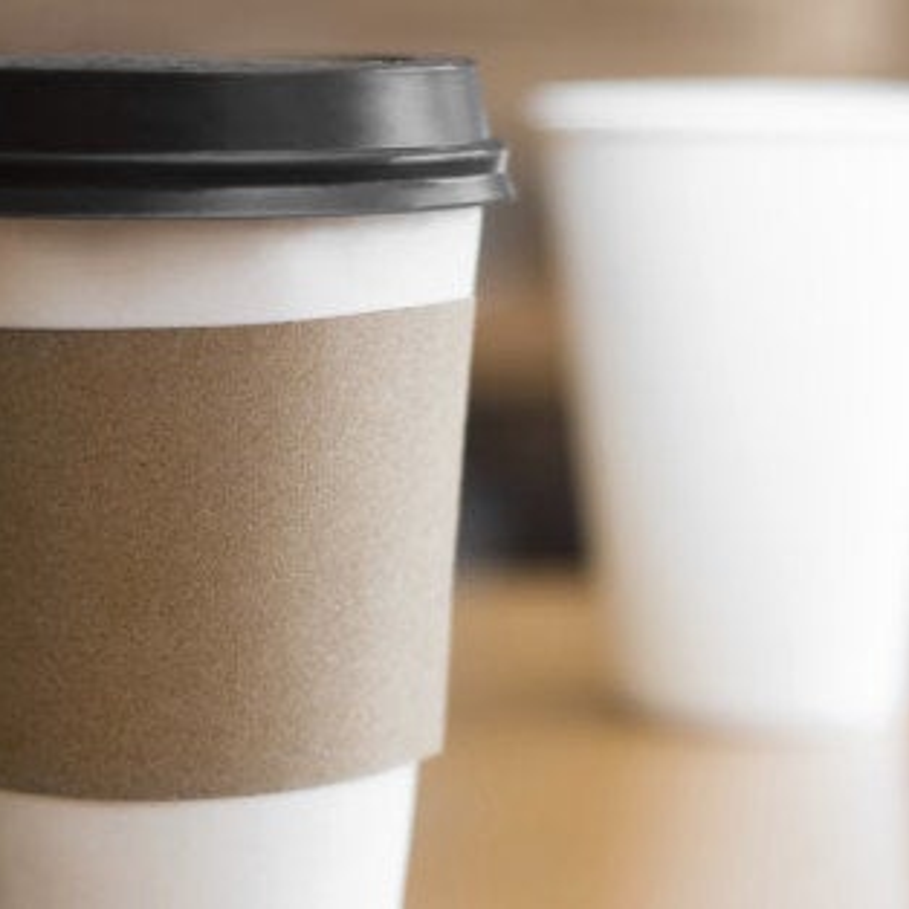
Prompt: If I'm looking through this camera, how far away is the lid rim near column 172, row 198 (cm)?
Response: 55.0cm

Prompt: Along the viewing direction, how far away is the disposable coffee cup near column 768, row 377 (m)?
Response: 0.768m

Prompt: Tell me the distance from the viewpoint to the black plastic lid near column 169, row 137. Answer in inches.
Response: 21.7in

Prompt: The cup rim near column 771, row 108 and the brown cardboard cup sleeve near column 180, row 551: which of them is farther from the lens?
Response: The cup rim

